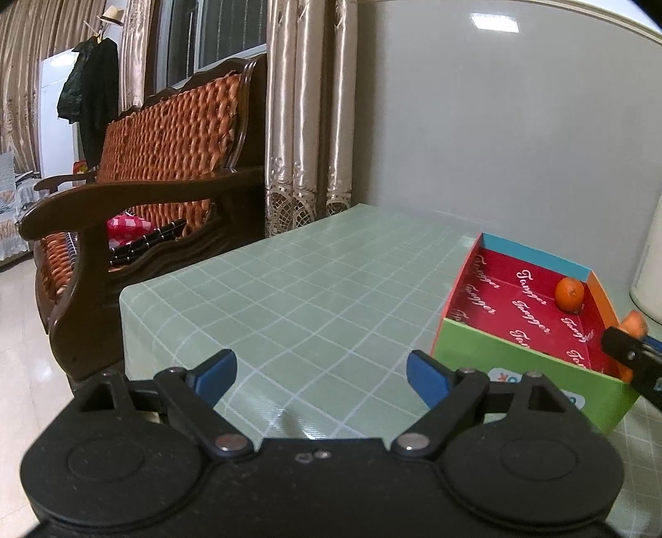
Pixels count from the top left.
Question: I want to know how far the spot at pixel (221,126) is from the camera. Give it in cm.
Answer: 70.3 centimeters.

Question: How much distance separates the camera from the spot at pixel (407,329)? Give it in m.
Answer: 0.269 meters.

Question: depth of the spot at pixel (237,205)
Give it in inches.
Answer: 28.2 inches.

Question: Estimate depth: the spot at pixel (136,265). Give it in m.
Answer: 0.578 meters.

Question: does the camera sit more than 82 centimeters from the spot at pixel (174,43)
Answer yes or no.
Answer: Yes.

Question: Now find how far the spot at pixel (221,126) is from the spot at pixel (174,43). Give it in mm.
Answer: 1244 millimeters.

